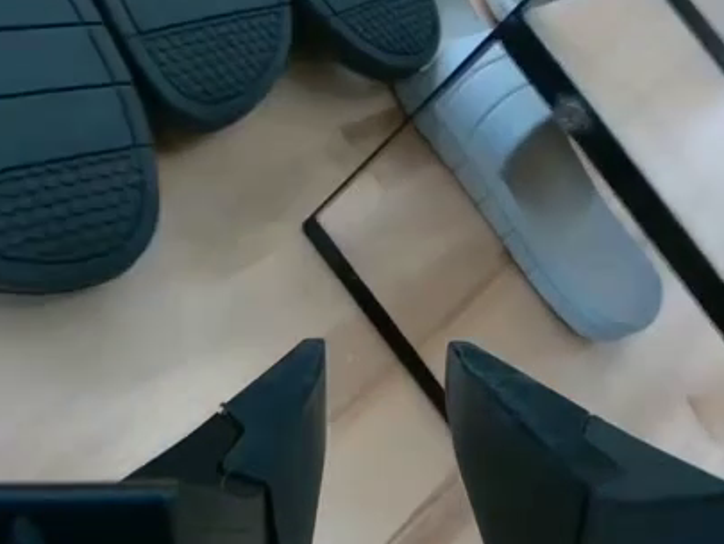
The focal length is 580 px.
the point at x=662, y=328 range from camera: 36.6 cm
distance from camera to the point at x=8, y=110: 18.4 cm
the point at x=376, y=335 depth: 26.4 cm
